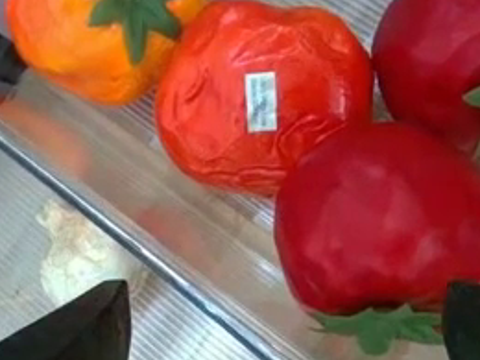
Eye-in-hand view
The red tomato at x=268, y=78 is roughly 7.6 cm across.
